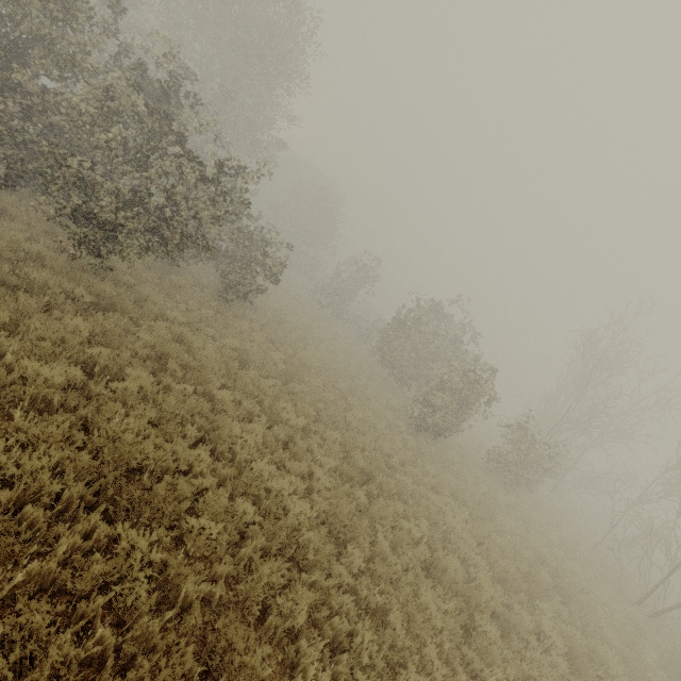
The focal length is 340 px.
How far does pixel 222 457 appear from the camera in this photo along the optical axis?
6906 millimetres

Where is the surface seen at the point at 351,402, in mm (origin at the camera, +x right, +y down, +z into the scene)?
(452, 2521, 13789)

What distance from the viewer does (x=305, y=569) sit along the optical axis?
5414mm

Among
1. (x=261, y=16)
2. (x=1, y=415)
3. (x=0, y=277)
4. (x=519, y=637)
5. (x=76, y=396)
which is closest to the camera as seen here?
(x=1, y=415)

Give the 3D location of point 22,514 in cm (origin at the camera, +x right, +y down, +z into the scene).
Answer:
(-356, 195, 381)

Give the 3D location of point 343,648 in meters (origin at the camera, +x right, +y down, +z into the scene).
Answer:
(0.04, 4.32, 4.77)

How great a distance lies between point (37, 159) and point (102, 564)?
12.4 metres

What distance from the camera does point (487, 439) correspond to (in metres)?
26.9

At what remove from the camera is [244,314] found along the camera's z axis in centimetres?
1664

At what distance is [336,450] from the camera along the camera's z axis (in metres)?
9.26

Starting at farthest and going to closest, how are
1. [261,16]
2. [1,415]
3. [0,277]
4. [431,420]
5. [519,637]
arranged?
1. [261,16]
2. [431,420]
3. [519,637]
4. [0,277]
5. [1,415]

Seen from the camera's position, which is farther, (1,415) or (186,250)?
(186,250)

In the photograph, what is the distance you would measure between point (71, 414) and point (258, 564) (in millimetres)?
3758

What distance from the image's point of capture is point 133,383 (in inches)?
251

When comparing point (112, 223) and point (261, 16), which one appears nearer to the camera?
point (112, 223)

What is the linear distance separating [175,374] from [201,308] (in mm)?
5630

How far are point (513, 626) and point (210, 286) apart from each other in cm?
1587

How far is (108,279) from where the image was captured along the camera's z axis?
1048 centimetres

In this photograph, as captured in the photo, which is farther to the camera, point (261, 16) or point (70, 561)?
point (261, 16)

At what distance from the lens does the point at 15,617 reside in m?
2.97

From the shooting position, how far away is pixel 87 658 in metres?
3.25

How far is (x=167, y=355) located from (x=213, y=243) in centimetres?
777

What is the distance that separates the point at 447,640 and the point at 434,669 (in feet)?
3.07
